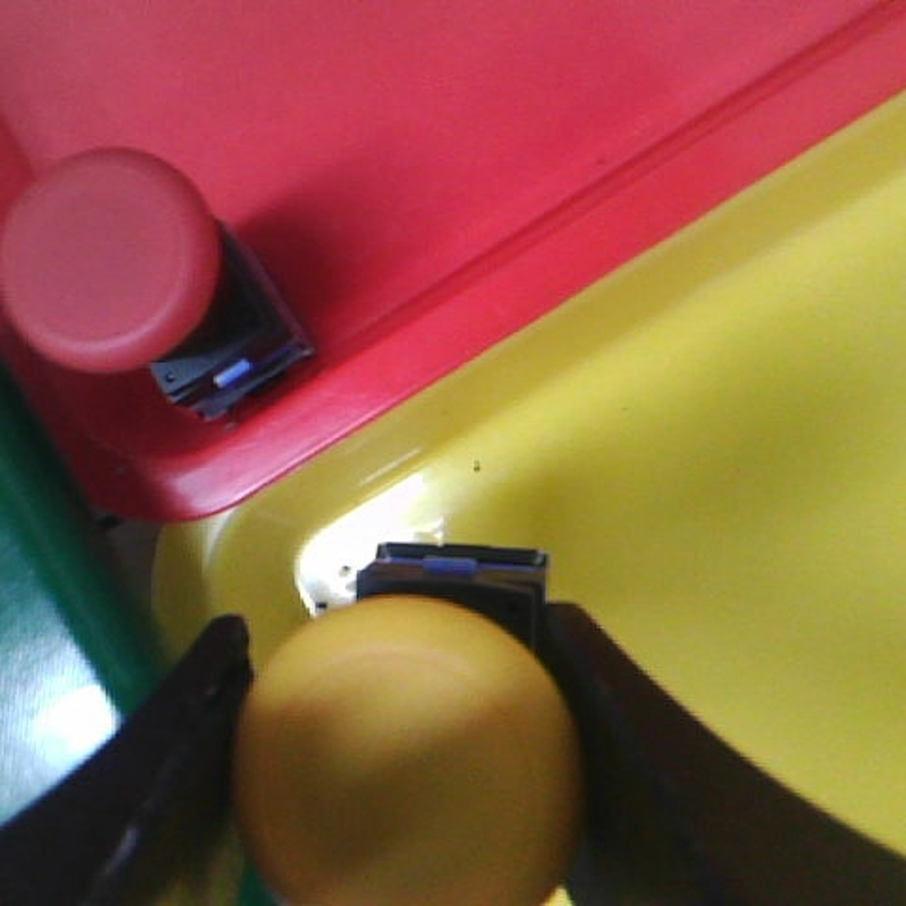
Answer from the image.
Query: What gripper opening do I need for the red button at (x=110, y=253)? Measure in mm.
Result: 38
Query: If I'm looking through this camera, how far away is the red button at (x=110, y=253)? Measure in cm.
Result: 15.7
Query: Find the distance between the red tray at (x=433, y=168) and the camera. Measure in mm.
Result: 229
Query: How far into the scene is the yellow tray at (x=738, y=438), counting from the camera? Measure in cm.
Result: 21.8
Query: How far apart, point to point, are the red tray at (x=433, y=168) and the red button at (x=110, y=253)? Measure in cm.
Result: 9.8
